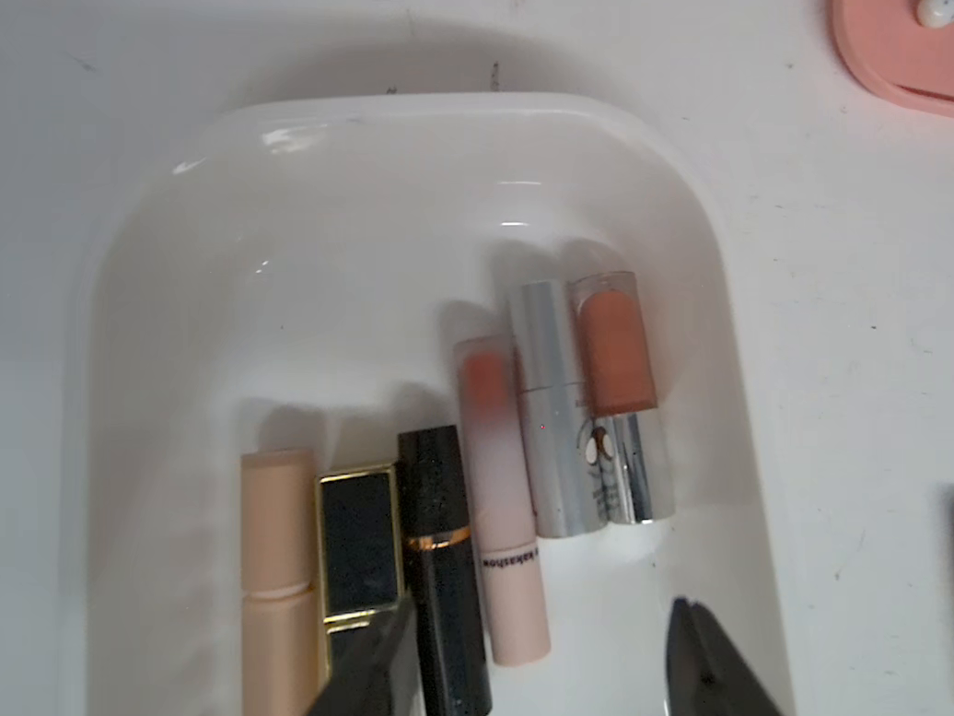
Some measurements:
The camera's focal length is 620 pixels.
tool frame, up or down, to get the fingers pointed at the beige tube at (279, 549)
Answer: down
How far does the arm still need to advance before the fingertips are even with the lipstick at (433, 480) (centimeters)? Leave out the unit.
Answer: 7.8
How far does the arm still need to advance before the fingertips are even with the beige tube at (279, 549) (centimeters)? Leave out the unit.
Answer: 6.3
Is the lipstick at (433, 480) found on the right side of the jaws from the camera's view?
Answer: nope
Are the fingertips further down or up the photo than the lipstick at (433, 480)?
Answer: down
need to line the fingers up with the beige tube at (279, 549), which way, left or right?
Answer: left
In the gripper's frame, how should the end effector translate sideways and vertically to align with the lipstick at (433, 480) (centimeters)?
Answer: 3.2 to the left, then 4.6 down
